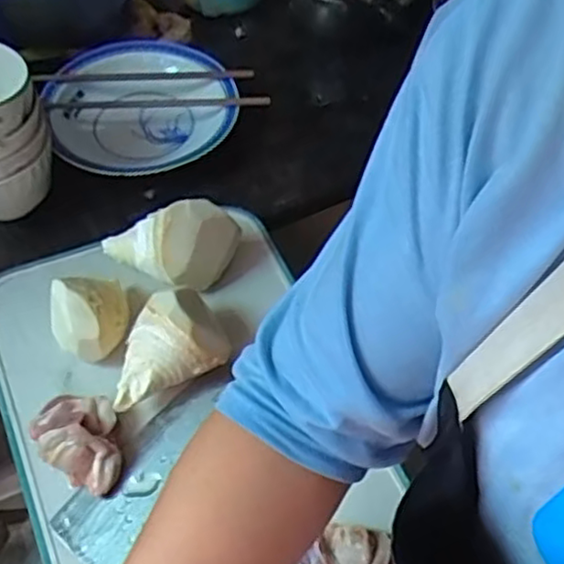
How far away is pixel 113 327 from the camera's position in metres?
0.569

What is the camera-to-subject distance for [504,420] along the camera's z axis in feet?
0.872

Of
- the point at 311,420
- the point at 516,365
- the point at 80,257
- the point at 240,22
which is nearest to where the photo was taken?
the point at 516,365

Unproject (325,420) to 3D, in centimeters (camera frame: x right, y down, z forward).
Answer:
(2.1, 6.6, 32.3)

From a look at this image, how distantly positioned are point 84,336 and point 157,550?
27.9cm

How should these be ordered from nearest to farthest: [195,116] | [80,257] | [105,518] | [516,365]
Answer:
[516,365] < [105,518] < [80,257] < [195,116]

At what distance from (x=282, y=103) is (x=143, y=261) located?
271 mm

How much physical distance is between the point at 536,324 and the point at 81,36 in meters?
0.784

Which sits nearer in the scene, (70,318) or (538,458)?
(538,458)

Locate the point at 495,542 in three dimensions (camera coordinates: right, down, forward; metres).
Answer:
(0.096, 0.117, 0.298)

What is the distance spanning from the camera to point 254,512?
32.6cm

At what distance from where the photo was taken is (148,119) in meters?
0.777

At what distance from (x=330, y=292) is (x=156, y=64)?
0.546 m

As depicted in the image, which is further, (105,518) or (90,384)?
(90,384)

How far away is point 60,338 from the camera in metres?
0.568

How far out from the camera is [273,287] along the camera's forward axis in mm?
662

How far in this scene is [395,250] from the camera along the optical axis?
0.287 meters

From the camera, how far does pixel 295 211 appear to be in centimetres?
73.0

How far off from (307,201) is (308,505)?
43.7 cm

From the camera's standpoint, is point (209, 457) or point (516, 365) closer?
point (516, 365)

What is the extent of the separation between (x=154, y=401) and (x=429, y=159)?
36.1 centimetres

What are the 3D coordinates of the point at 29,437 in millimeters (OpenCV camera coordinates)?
(-203, 125, 546)

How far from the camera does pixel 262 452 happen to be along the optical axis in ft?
1.092
